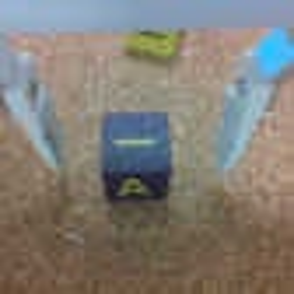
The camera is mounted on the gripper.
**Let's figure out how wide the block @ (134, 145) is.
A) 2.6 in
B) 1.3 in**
B

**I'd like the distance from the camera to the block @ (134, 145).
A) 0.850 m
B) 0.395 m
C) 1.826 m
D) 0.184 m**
D

